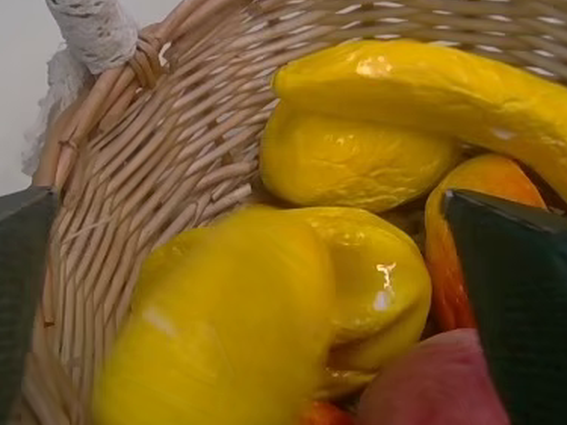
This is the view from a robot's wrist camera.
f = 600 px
[request] how far away is the long yellow fruit at [486, 114] from the camera in this shot
I need it in m. Return JSON.
[reply] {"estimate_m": 0.192}
[request] If you measured from the camera, how much farther would pixel [118, 207] be than pixel [126, 374]? I need it in m. Return JSON.
[reply] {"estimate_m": 0.066}
